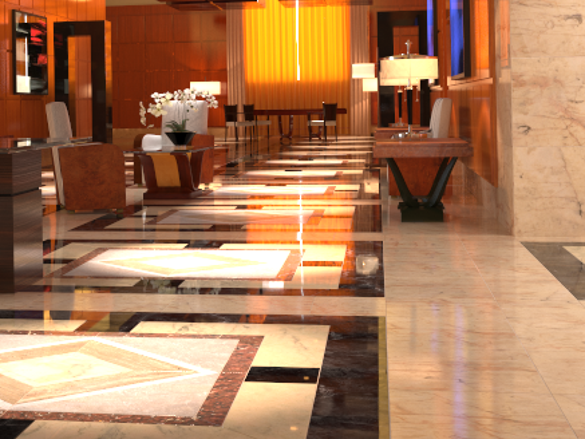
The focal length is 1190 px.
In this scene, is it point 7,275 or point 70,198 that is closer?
point 7,275

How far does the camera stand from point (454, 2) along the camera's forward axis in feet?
40.0

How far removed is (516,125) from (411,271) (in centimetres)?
199

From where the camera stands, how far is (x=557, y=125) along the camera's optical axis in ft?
26.8

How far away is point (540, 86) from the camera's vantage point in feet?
26.8

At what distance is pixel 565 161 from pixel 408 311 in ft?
10.4

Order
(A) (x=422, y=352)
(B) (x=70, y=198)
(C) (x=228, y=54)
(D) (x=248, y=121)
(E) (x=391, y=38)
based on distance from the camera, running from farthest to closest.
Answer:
(C) (x=228, y=54) > (D) (x=248, y=121) > (E) (x=391, y=38) > (B) (x=70, y=198) > (A) (x=422, y=352)

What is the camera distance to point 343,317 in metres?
5.24

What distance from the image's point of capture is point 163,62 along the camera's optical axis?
32985mm

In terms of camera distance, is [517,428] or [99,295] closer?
[517,428]

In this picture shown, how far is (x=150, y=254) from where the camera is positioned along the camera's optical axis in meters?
7.34

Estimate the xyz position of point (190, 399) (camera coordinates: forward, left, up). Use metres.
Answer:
(3.81, 0.32, -0.56)

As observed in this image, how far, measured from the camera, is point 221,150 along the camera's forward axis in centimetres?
2314

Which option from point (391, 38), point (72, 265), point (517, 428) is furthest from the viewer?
point (391, 38)

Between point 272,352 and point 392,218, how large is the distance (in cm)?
511

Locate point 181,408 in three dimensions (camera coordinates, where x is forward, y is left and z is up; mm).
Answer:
(3692, 342, -576)

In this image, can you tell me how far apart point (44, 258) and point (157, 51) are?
2640 centimetres

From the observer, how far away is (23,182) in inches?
235

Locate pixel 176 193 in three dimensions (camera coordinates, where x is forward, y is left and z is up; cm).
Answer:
(1148, 112, 25)

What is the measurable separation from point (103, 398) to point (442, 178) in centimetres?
580

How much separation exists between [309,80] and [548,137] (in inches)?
975

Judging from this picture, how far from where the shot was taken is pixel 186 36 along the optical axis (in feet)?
108

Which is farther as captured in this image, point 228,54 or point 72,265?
point 228,54
